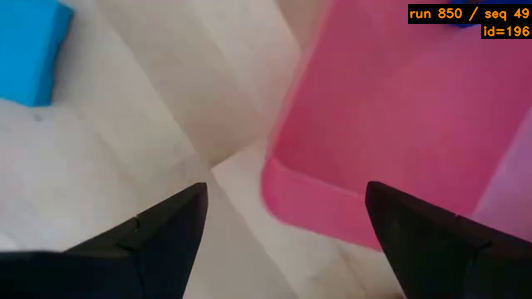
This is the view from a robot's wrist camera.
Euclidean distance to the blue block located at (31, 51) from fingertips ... 16.2 cm
